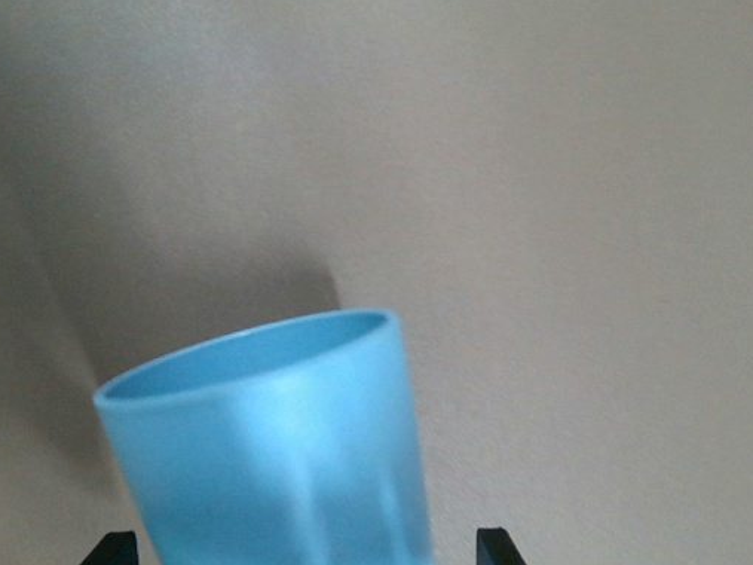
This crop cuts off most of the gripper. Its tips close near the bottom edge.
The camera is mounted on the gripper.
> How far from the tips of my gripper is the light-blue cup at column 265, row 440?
~63 millimetres
